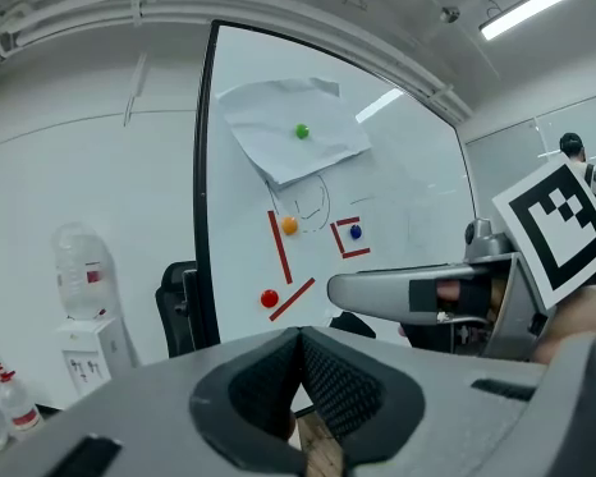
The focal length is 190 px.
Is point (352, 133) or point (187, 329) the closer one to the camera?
point (352, 133)

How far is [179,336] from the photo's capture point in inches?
35.56

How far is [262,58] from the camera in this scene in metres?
0.33

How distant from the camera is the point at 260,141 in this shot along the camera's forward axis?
0.32 metres

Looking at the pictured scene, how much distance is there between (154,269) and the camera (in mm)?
958

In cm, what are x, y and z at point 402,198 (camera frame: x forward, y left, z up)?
(48.5, -28.5, 10.8)

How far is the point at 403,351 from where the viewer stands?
0.07m

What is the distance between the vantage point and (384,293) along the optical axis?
123mm

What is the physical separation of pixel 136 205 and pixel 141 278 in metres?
0.43

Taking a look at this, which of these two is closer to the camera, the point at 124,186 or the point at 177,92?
the point at 124,186

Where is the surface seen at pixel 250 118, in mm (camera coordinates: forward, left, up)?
(310, 87, 219)

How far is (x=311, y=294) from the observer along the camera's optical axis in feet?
1.13

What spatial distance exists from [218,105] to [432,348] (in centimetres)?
44.0

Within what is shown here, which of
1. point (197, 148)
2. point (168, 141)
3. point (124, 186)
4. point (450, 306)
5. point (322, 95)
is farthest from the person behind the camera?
point (168, 141)

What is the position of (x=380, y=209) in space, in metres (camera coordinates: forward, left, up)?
(0.442, -0.199, 0.071)

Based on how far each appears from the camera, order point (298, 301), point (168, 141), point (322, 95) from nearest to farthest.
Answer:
point (298, 301), point (322, 95), point (168, 141)

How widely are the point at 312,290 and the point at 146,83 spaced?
1.81 m

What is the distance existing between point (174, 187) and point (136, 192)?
243 mm

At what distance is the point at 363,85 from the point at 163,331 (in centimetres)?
149.4

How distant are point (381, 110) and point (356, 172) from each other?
0.27 m

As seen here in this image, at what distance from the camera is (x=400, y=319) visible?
0.378 feet

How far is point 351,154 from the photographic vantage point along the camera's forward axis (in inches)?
15.76
